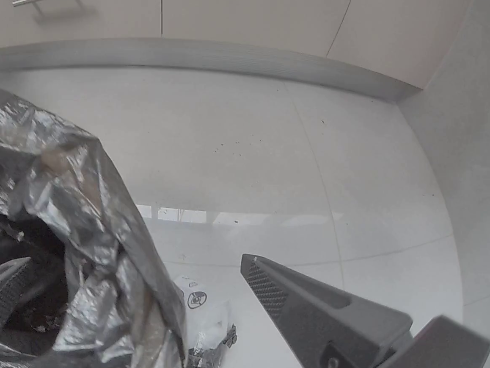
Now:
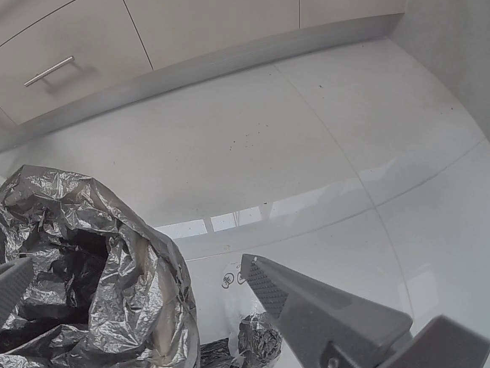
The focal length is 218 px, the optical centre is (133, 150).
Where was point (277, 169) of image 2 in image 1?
[258, 189]
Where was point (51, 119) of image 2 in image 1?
[31, 55]
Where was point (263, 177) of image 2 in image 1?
[242, 192]
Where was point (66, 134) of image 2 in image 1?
[41, 76]
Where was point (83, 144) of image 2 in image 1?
[56, 92]
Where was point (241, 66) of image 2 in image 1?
[251, 71]
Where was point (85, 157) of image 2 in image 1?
[53, 107]
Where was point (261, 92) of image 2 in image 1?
[264, 104]
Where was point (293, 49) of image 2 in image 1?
[308, 76]
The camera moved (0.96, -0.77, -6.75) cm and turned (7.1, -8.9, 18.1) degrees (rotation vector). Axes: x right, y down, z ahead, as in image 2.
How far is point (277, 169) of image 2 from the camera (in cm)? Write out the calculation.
In image 1: (258, 189)
Lens distortion: too large to triangulate
Depth ≈ 36.1 cm
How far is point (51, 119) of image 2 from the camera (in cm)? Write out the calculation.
In image 1: (31, 55)
Lens distortion: too large to triangulate
Depth ≈ 71.4 cm
